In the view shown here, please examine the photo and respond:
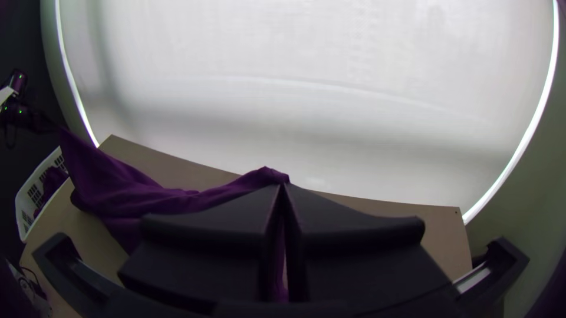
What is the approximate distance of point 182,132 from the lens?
571 millimetres

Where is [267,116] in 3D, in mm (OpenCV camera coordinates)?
(-36, -43, 465)

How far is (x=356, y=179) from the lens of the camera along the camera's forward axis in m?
0.515

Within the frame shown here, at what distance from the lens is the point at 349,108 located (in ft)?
1.332

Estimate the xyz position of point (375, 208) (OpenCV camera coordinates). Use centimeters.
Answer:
(20.7, 16.6, 40.0)

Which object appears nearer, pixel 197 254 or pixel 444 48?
pixel 197 254

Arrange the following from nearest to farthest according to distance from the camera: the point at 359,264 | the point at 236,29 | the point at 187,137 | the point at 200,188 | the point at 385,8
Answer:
the point at 359,264
the point at 385,8
the point at 236,29
the point at 200,188
the point at 187,137

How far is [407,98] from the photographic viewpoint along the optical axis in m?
0.357

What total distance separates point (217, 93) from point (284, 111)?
0.543 ft

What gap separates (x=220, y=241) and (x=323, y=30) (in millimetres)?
365

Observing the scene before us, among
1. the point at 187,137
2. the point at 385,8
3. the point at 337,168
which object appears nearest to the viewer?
the point at 385,8

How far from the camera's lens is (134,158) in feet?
1.661

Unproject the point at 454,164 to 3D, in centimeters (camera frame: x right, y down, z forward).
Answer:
(48.0, 8.3, 41.2)

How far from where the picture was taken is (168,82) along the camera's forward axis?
1.545 feet

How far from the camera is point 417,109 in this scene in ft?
1.193

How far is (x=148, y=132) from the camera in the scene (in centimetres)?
62.2

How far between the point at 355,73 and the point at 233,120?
308 mm

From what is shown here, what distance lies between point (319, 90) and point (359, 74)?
0.088 meters

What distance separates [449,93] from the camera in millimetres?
318

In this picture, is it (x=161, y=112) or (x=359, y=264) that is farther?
(x=161, y=112)

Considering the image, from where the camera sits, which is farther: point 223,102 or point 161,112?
point 161,112

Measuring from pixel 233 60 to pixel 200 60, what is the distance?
8.4cm

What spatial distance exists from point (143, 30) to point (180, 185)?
1.378 feet
